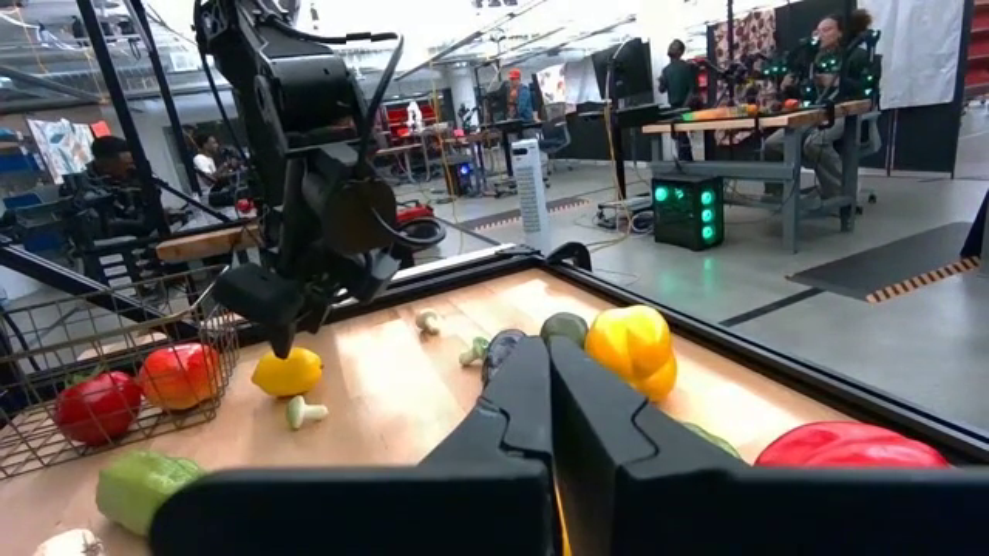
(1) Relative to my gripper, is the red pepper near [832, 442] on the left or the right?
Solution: right
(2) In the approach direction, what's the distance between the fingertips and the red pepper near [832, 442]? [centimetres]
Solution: 12.3 centimetres
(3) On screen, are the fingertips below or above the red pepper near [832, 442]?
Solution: above
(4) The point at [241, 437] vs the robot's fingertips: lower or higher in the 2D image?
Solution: lower
